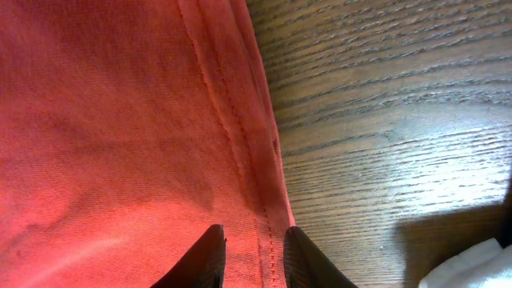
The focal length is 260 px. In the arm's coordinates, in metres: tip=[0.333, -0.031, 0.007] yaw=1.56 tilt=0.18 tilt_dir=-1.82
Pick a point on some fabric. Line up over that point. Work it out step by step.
Fabric: pixel (141, 159)
Spot straight below the gripper: (258, 217)
Error right in the picture: about -0.047 m
Error up in the picture: about 0.022 m
Picture right, in the arm's axes = (cos(yaw), sin(yaw)) = (cos(1.56), sin(1.56)) = (0.011, 1.000)
Picture up, in the arm's axes = (-sin(yaw), cos(yaw)) = (-1.000, 0.011)
Move = error right * picture right + error up * picture up = -0.047 * (0.011, 1.000) + 0.022 * (-1.000, 0.011) = (-0.023, -0.047) m
New position = tip + move = (0.333, -0.031) + (-0.023, -0.047) = (0.310, -0.078) m
Distance to move = sqrt((-0.023)^2 + (-0.047)^2) = 0.052 m
Lined up before the move (within 0.02 m)? 0.052 >= 0.02, so no
